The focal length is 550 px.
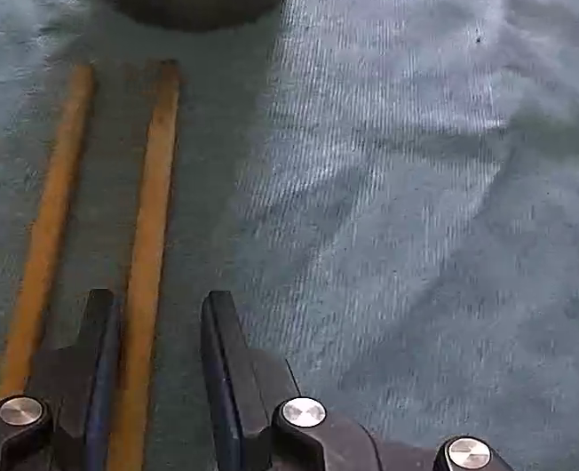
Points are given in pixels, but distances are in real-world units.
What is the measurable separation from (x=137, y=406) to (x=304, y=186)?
0.247 feet

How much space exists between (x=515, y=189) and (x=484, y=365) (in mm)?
59

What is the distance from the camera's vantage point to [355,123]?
0.17 m

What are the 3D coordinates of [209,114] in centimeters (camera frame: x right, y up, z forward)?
(-2.4, 3.7, 16.1)

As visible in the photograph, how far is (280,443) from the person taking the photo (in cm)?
8.0

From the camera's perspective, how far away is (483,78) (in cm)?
18.8

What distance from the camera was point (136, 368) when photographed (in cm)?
12.0

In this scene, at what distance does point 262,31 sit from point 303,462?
0.482 ft

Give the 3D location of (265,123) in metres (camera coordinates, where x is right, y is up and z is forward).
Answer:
(-0.007, 0.034, 0.163)

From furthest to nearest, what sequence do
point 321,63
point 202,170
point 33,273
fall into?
point 321,63, point 202,170, point 33,273

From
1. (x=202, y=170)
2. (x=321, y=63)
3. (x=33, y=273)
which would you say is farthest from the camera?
(x=321, y=63)

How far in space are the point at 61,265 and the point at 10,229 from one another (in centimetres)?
1.9

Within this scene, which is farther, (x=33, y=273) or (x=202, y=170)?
(x=202, y=170)

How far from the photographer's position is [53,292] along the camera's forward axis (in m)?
0.13

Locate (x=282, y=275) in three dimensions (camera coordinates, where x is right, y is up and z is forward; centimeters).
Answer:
(-0.2, -1.0, 14.2)

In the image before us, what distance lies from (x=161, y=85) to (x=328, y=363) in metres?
0.10

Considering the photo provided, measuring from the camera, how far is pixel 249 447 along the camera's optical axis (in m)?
0.08

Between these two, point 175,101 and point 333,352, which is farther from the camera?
point 175,101

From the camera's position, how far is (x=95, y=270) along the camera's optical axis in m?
0.13

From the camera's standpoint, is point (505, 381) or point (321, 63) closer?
point (505, 381)

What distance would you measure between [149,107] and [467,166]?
0.10m

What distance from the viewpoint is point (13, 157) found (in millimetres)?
142

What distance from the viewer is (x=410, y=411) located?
0.13m
